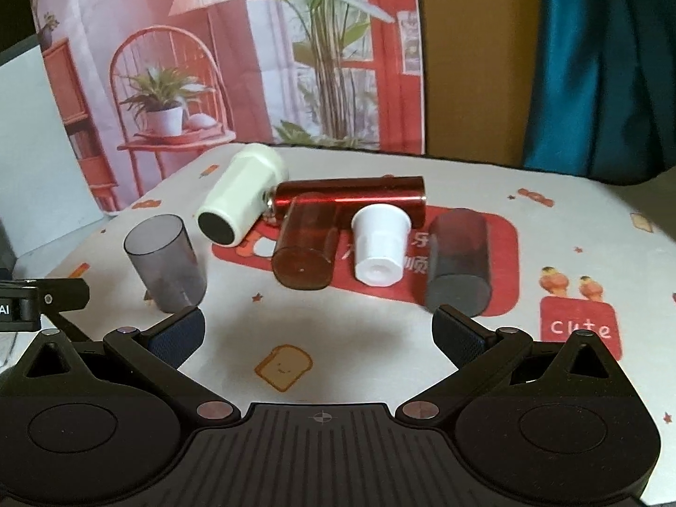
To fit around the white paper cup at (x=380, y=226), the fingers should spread 53 mm.
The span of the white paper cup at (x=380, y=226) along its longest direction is 85 mm.
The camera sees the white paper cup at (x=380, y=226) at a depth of 349 mm.
